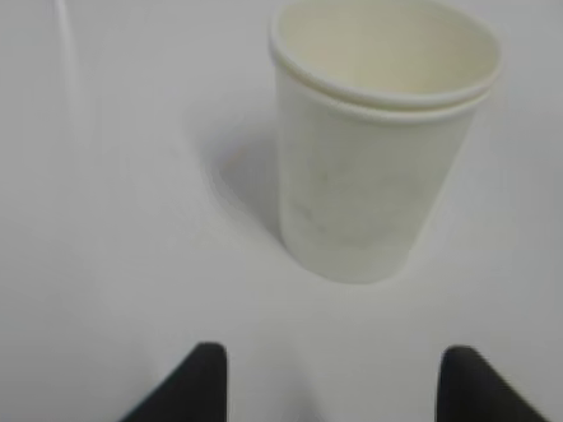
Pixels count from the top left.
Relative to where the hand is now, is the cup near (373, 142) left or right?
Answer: Right!
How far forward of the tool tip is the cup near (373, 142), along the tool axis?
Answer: Something like 6.6 centimeters.
